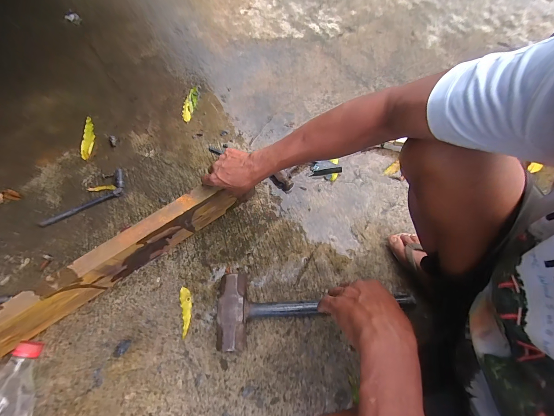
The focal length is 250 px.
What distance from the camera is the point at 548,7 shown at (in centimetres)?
100.4

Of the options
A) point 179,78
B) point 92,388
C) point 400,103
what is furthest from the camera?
point 179,78

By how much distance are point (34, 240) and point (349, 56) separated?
3.867 feet

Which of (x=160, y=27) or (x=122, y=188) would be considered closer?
(x=122, y=188)

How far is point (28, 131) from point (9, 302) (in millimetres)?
669

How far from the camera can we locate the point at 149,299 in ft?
2.011

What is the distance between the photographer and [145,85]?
92.4 cm

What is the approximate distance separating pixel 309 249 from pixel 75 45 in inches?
48.50

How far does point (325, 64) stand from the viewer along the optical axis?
0.963 meters

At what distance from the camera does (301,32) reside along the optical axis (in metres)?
1.060

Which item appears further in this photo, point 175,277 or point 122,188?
point 122,188

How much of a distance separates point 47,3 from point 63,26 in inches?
9.58

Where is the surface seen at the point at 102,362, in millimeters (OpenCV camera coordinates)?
(-383, 339, 557)

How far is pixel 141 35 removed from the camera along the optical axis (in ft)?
3.446

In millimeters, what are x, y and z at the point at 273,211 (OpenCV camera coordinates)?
(-11, 11, 712)

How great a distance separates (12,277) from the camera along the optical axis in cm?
63.5

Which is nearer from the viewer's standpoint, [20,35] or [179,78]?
[179,78]

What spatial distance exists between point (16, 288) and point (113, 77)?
753mm

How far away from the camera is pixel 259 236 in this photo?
0.679m

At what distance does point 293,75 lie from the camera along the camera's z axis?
3.109 ft

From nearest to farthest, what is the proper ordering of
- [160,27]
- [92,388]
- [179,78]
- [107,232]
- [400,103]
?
[400,103], [92,388], [107,232], [179,78], [160,27]

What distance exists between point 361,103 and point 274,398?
22.80 inches

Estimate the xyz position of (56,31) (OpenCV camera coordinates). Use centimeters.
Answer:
(-93.6, -74.5, 107.3)
